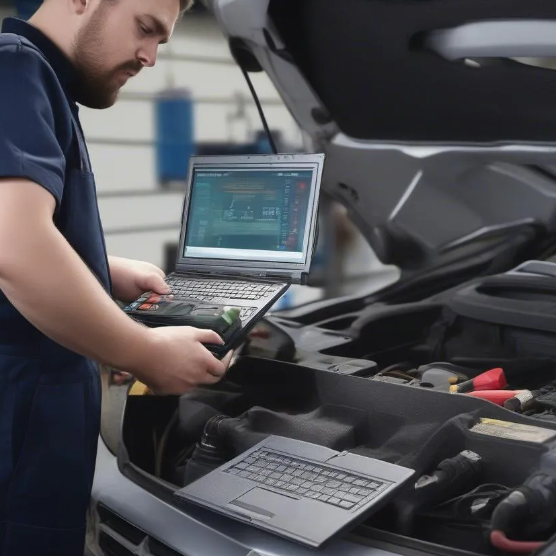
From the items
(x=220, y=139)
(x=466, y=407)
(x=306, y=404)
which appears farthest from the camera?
(x=220, y=139)

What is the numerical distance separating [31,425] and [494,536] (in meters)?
0.62

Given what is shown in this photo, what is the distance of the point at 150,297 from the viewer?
1.32 metres

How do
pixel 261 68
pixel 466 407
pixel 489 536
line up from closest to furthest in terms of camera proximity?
pixel 489 536 < pixel 466 407 < pixel 261 68

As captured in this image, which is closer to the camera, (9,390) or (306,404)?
(9,390)

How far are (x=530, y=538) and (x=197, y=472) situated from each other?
19.7 inches

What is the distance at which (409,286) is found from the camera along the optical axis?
1.71m

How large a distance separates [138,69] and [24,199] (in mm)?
331

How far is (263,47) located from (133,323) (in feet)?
2.76

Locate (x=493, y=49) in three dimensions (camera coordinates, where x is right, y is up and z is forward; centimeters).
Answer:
(39, 41, 135)

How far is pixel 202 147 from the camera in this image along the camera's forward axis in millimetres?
4218

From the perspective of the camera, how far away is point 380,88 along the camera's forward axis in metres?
1.60

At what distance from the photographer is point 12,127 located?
92 cm

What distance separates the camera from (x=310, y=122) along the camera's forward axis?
1739 mm

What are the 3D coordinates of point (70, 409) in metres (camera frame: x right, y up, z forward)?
(-0.29, -0.19, 1.08)

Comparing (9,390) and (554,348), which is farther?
(554,348)

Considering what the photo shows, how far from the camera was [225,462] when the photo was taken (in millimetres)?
1133

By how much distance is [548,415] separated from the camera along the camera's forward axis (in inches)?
41.6

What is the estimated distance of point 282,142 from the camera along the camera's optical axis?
1.85m

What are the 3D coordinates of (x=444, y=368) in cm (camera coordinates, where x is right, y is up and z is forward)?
(29, -16, 133)

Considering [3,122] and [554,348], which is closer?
[3,122]

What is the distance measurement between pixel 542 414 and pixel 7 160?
0.81 m

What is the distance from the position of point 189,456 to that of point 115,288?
1.10 feet
